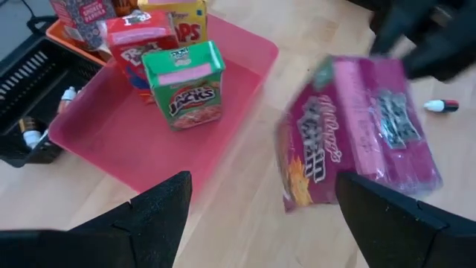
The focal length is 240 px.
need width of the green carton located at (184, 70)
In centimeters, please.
About 7.2 cm.
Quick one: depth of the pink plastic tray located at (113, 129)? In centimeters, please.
About 34.1 cm.
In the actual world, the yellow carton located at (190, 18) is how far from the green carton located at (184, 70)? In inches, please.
About 3.7 in.
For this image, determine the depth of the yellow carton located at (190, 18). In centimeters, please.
About 29.4 cm.
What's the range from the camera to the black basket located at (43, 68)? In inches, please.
About 13.4 in.
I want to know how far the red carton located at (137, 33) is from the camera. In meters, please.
About 0.248 m.
